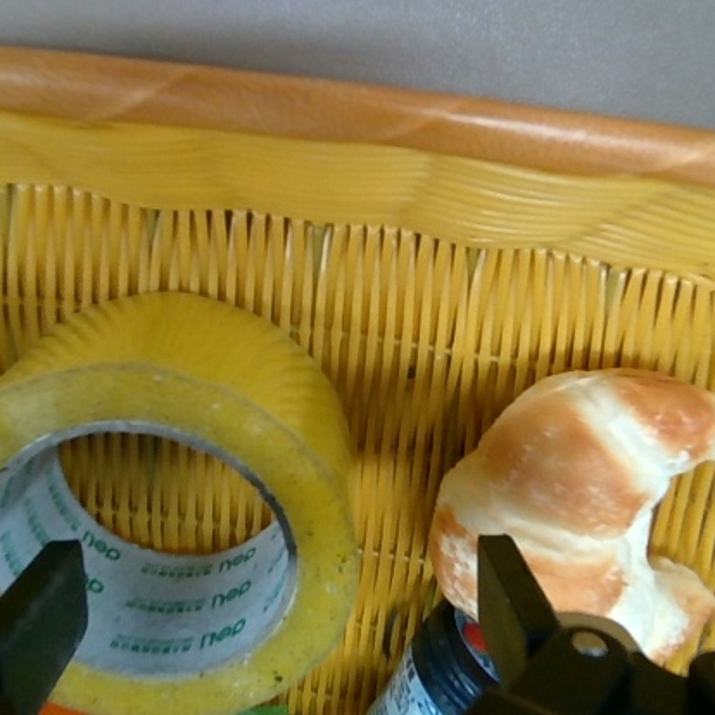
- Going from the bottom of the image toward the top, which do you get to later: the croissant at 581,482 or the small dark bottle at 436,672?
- the croissant
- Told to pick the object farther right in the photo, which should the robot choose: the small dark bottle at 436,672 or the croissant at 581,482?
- the croissant
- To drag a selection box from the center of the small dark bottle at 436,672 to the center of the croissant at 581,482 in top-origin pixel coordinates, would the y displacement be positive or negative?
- negative
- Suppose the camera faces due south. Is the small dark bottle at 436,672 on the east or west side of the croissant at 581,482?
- east
